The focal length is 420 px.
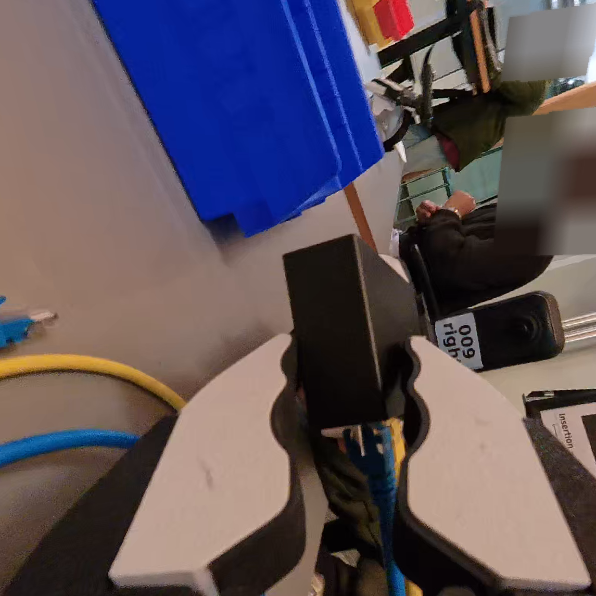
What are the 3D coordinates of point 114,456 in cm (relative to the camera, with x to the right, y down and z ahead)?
(-7.6, 6.9, 18.0)

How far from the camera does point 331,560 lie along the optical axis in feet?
1.168

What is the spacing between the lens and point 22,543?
0.139 metres

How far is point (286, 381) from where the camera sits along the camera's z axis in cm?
10.2

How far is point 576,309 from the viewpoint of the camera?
3.842 meters

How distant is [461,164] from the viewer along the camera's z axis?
9.951 ft

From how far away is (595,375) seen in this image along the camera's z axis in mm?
3233

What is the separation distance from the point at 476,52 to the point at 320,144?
2821 millimetres

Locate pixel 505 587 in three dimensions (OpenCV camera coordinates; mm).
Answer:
(30, 42, 51)

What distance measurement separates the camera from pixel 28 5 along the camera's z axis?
0.235 metres

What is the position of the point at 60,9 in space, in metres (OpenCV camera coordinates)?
(-0.112, -0.136, 0.253)

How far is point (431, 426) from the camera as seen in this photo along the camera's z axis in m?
0.083

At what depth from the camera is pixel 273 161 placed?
26.3cm
